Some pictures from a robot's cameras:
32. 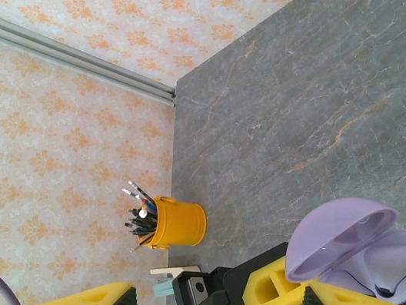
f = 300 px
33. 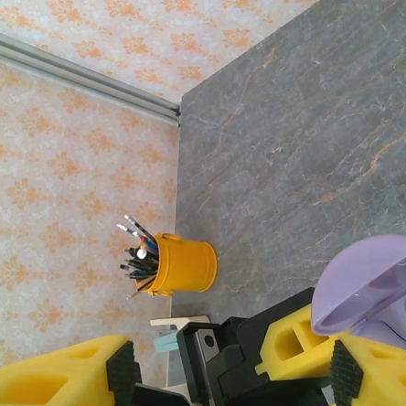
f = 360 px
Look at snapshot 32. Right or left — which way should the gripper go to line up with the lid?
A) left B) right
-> B
